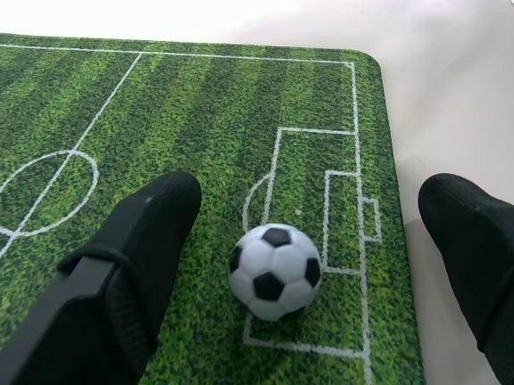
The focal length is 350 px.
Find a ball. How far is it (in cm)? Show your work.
Position in the image: (274, 260)
Edge pixels: (275, 224), (275, 320)
Size in pixels = 320 - 224 = 96 px
Actual size: about 2.2 cm
Depth = focal length * actual size / size in pixels = 350 * 2.2 / 96 = 8.0 cm
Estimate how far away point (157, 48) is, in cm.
17.9
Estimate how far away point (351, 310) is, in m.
0.090
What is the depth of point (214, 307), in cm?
8.9
